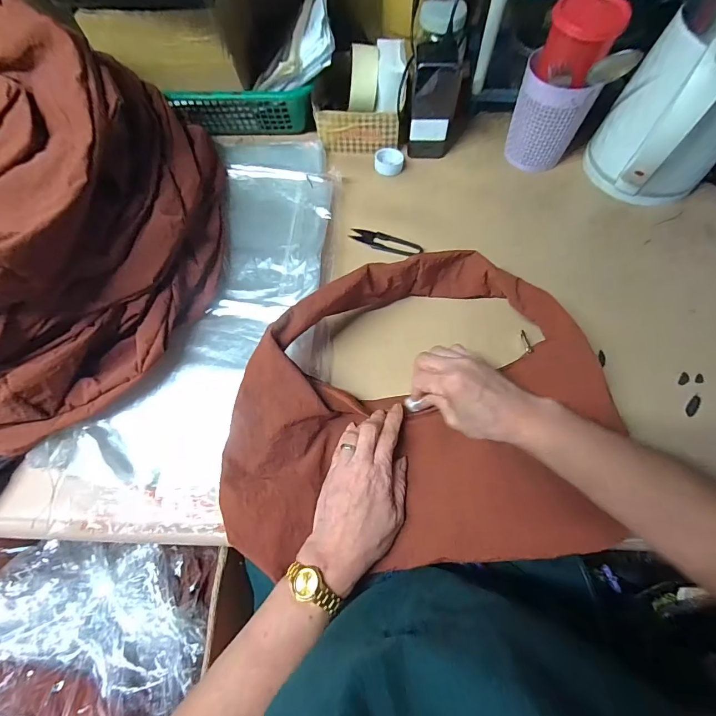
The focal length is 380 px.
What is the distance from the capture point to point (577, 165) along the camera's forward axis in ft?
1.81

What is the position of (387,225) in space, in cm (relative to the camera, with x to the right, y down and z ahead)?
(4.0, -18.3, 52.0)

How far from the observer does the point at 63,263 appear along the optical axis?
33.8 centimetres

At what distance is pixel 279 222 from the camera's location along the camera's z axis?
1.670 ft

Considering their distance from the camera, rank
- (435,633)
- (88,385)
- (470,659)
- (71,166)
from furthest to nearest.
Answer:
1. (88,385)
2. (71,166)
3. (435,633)
4. (470,659)

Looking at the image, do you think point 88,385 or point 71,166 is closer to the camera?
point 71,166

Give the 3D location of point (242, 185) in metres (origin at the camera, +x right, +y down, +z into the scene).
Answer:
(-0.164, -0.244, 0.533)

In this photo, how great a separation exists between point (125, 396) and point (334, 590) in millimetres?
290

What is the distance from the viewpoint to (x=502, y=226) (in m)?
0.52

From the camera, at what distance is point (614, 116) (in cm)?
49.2

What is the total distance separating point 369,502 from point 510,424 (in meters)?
0.15

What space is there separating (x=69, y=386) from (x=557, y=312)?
1.682 feet

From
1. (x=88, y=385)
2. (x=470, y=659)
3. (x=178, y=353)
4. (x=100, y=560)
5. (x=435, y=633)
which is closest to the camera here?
(x=470, y=659)

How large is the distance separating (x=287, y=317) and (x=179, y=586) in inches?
17.68

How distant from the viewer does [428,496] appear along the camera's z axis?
36.7cm

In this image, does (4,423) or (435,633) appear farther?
(4,423)

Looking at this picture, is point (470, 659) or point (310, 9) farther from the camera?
point (310, 9)

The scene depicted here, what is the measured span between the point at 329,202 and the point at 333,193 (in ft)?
0.06

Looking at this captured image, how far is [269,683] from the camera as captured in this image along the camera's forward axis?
27.7 cm

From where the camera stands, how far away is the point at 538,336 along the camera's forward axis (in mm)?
437

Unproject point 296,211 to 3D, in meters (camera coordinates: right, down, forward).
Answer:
(-0.085, -0.201, 0.516)

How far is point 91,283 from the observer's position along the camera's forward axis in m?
0.37

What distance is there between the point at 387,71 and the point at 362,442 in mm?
518
